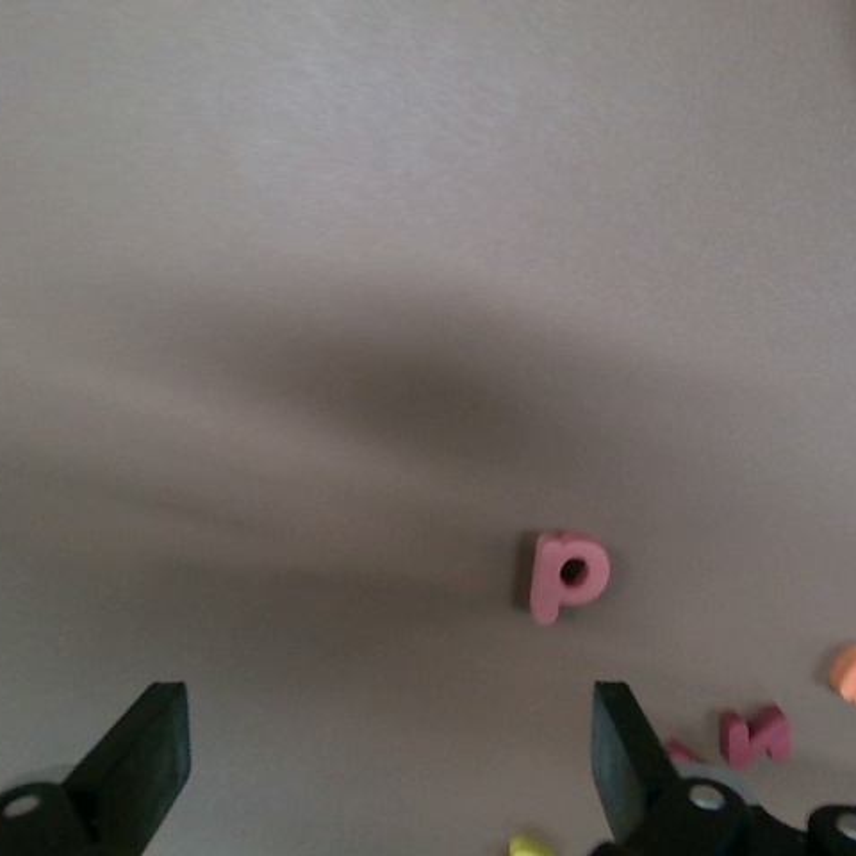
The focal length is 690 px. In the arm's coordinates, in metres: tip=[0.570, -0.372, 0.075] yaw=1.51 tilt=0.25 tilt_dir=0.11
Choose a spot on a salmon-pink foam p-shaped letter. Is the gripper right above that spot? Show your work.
Salmon-pink foam p-shaped letter: at (569, 562)
Going straight down, the gripper lands at: (394, 537)
Offset right in the picture: about 0.063 m
Offset up in the picture: about -0.013 m
Picture right, in the arm's axes = (cos(yaw), sin(yaw)) = (cos(1.51), sin(1.51)) = (0.061, 0.998)
Picture up, in the arm's axes = (-sin(yaw), cos(yaw)) = (-0.998, 0.061)
Move = offset right * picture right + offset up * picture up = 0.063 * (0.061, 0.998) + (-0.013) * (-0.998, 0.061) = (0.017, 0.062) m
New position = tip + move = (0.570, -0.372) + (0.017, 0.062) = (0.587, -0.310) m
Distance to move = sqrt(0.017^2 + 0.062^2) = 0.064 m
Lined up (within 0.02 m)? 0.064 >= 0.02, so no
